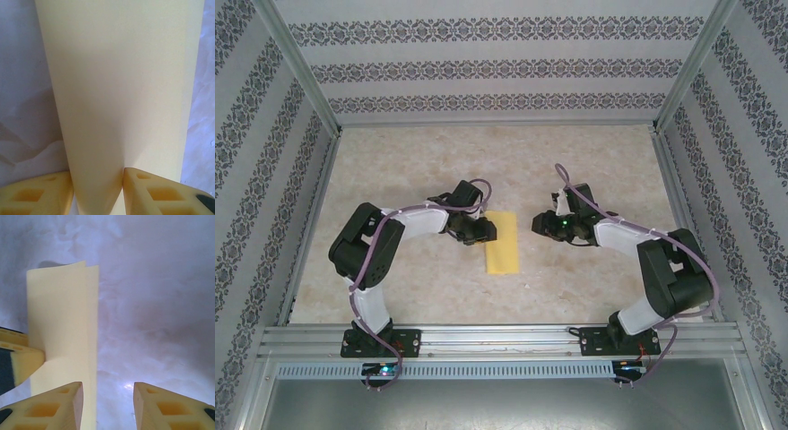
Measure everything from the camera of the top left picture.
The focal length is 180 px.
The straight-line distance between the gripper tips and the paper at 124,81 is 51 millimeters.
